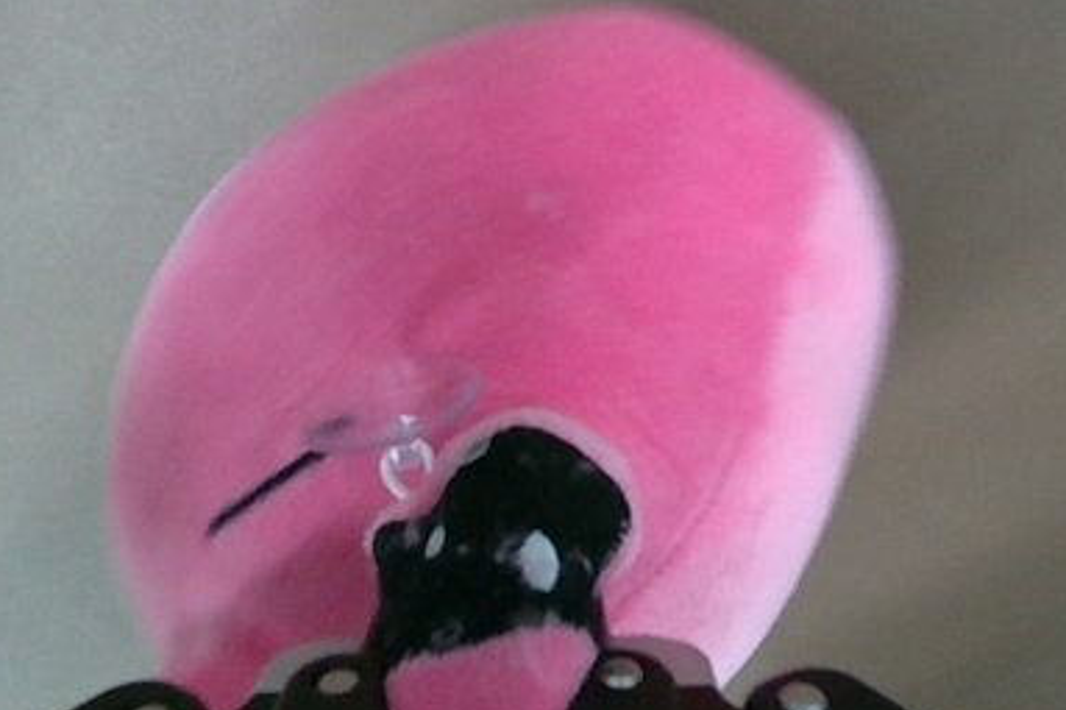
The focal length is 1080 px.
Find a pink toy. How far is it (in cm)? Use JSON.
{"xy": [580, 240], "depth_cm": 18.3}
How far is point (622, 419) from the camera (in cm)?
17.4
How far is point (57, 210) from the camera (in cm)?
56.0
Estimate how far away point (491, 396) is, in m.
0.168
